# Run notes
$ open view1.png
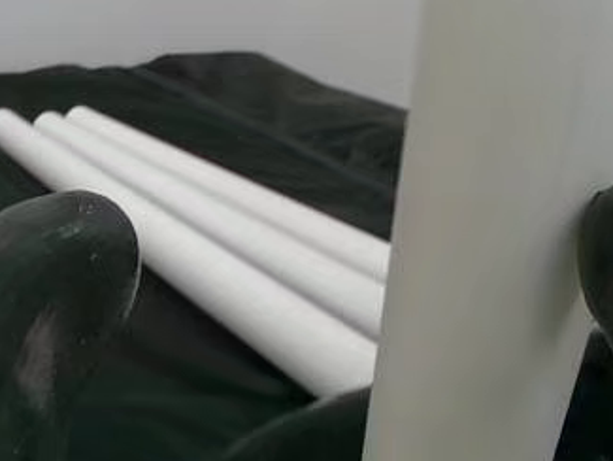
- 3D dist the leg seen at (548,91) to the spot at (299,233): 35.8 cm
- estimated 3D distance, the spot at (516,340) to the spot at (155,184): 39.1 cm
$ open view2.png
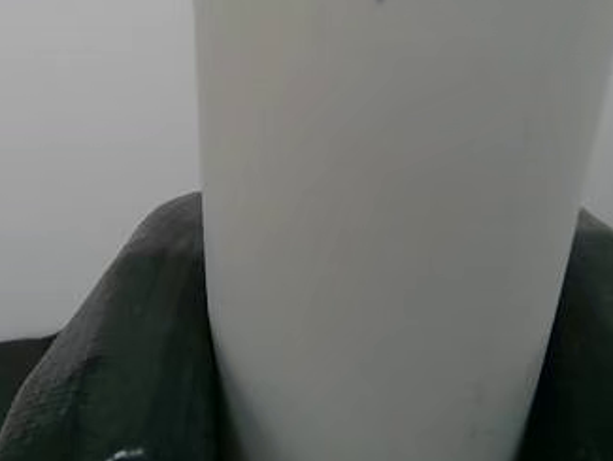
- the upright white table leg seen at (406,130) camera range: 5.5 cm
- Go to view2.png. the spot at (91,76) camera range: 46.4 cm
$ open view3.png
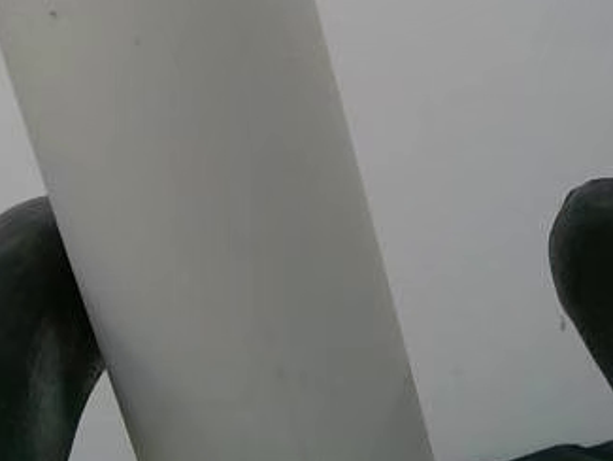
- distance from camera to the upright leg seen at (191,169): 7.3 cm
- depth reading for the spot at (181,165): 7.3 cm
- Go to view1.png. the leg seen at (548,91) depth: 9.2 cm
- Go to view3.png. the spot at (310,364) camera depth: 8.0 cm
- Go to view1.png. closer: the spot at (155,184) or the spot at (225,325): the spot at (225,325)
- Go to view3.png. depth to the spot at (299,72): 7.7 cm
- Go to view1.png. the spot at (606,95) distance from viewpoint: 9.3 cm
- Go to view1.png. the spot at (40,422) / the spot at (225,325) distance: 31.3 cm
